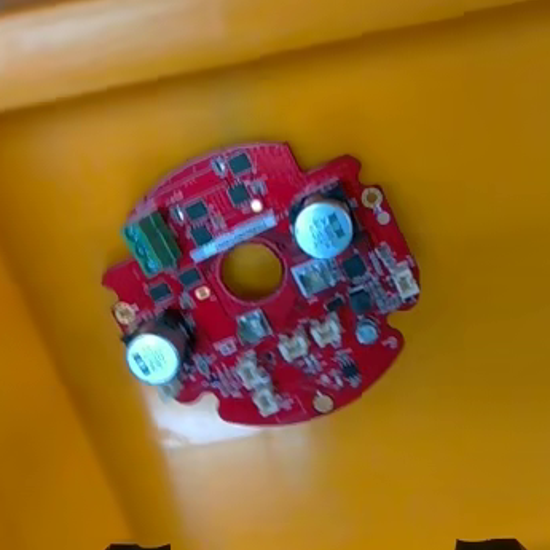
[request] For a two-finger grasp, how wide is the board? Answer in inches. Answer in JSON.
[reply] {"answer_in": 3.6}
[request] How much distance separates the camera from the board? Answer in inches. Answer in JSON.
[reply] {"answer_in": 7.6}
